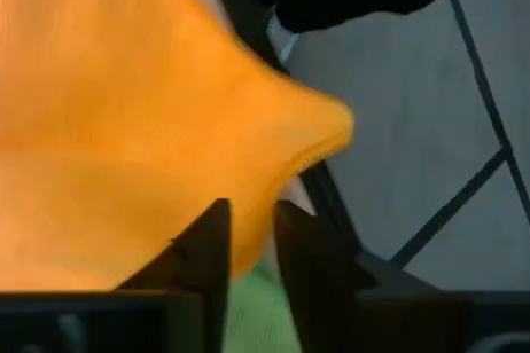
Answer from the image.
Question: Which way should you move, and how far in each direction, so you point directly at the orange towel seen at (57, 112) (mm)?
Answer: Move 73 mm left and 20 mm up to align with the orange towel seen at (57, 112).

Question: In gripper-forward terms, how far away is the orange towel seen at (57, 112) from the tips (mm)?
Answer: 44 mm more.

